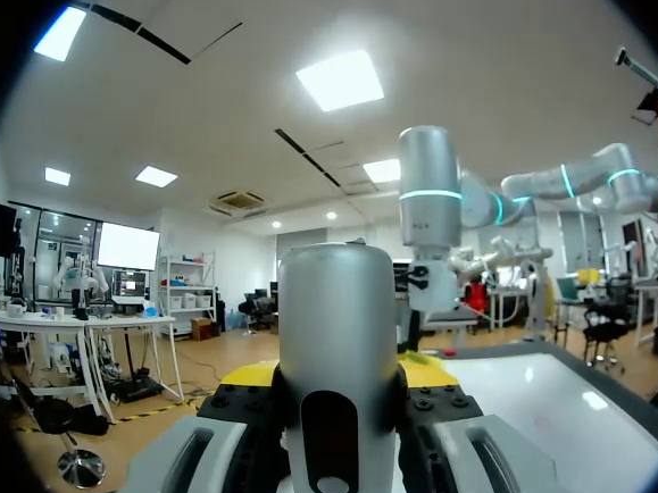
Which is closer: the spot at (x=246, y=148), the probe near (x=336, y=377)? The probe near (x=336, y=377).
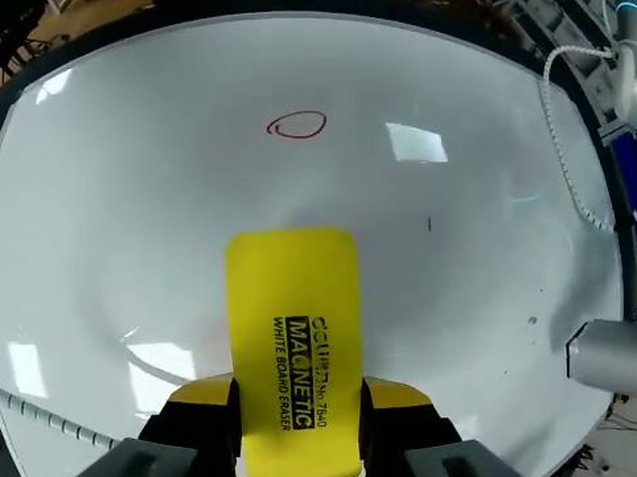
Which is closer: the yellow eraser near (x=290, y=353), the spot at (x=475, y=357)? The yellow eraser near (x=290, y=353).
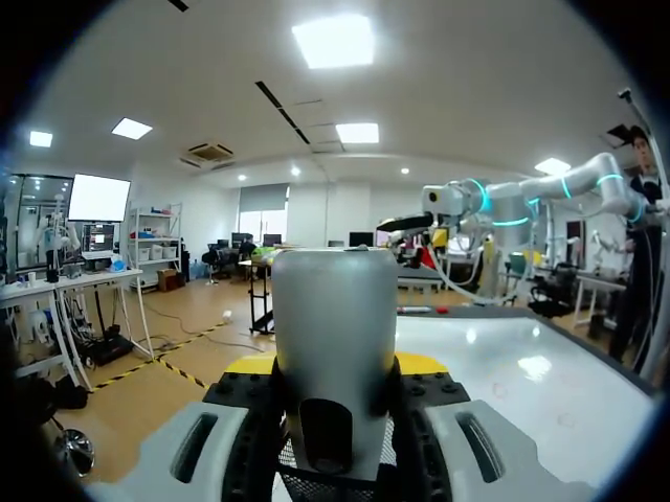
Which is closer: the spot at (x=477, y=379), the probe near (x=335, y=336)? The probe near (x=335, y=336).
